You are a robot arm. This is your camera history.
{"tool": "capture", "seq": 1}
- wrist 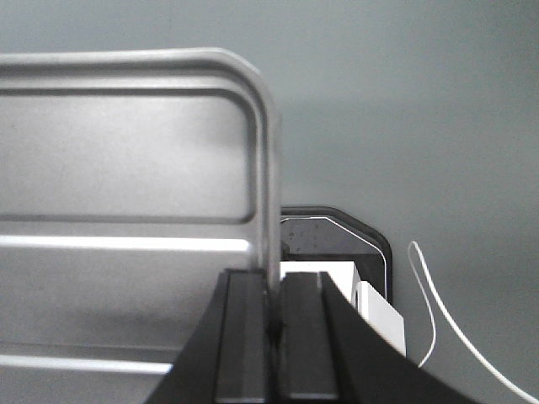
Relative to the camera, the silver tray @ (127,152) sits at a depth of 140mm.
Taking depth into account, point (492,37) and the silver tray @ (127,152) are 1045mm apart.
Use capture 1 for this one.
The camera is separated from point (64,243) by 151mm.
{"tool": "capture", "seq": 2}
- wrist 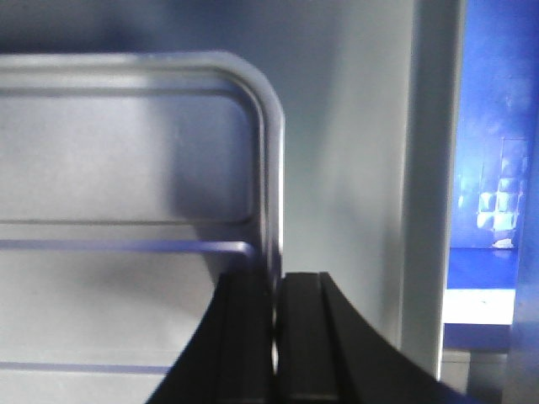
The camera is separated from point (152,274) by 119mm.
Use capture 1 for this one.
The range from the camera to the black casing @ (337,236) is 961mm.
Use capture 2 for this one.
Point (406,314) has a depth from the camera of 187mm.
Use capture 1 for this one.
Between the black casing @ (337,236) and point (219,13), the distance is 620mm.
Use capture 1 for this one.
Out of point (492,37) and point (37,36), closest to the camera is point (492,37).
